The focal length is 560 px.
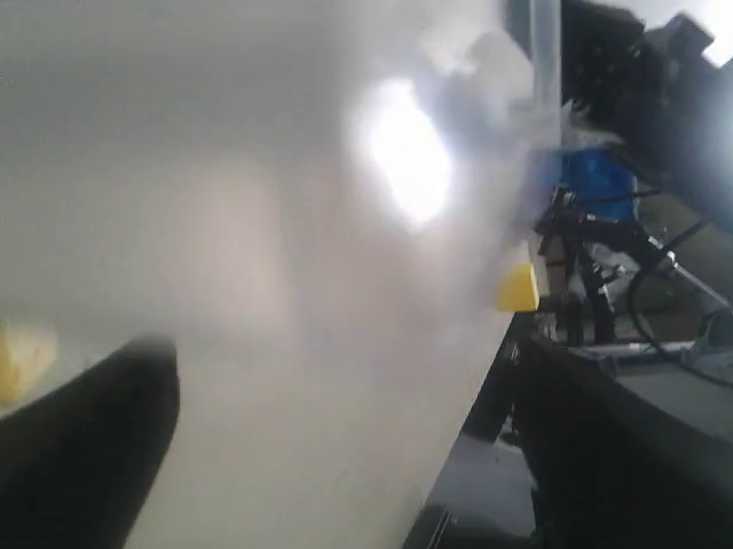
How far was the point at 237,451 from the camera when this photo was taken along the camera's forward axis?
31.5cm

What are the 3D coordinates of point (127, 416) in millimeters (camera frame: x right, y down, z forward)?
(-37, 26, 90)

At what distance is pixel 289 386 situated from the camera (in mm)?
370

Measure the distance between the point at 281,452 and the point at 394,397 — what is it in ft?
0.629

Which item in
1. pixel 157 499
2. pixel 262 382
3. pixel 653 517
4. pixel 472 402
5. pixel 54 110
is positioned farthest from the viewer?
pixel 472 402

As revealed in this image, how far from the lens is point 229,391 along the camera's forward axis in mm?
314

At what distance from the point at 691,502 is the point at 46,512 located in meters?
0.072

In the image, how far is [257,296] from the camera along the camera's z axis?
0.352 meters

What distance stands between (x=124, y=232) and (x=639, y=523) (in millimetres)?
246

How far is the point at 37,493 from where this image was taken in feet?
0.211

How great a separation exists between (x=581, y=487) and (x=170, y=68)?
29.9cm

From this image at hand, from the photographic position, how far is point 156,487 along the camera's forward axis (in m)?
0.099

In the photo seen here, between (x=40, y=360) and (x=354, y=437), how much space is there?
27.5 cm

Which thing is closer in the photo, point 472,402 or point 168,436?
point 168,436

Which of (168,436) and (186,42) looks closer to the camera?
(168,436)

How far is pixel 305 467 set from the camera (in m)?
0.374

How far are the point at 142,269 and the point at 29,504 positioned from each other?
221mm

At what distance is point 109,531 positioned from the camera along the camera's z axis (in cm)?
8.5

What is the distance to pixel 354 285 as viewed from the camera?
0.482 metres

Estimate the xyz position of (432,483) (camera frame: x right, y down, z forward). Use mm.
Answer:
(70, 241, 584)

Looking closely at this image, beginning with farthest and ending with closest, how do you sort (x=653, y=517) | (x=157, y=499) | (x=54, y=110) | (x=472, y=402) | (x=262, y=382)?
(x=472, y=402)
(x=262, y=382)
(x=54, y=110)
(x=157, y=499)
(x=653, y=517)

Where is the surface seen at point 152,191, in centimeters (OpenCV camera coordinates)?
(-10.7, -2.9, 28.7)

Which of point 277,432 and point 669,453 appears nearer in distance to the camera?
point 669,453
